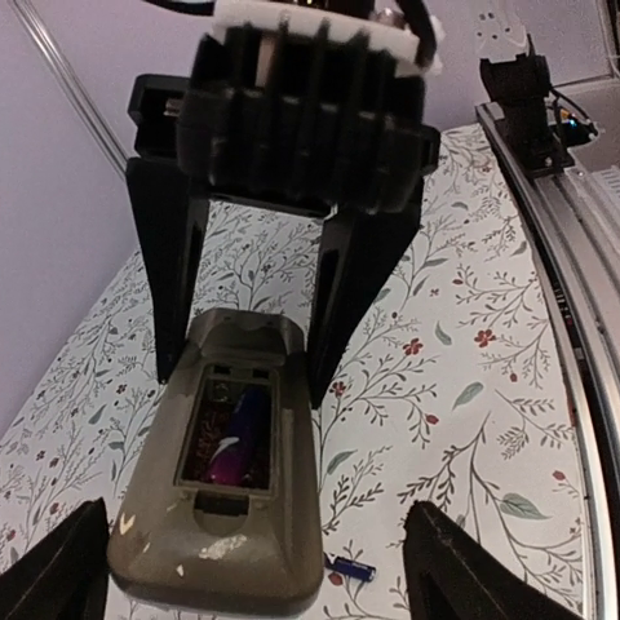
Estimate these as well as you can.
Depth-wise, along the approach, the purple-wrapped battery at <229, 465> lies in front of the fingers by 1.5 centimeters.
